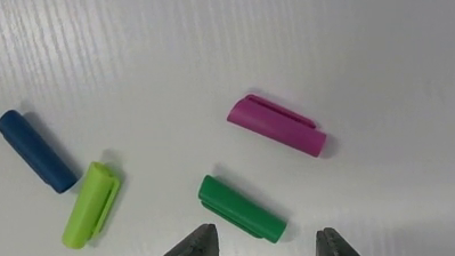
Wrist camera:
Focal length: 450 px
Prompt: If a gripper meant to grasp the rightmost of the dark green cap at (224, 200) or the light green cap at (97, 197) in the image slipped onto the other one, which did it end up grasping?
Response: the light green cap

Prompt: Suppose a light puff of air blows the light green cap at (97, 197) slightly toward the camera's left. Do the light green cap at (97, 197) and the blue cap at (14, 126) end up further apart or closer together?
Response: closer together

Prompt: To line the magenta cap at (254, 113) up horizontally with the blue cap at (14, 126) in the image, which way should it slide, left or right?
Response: left

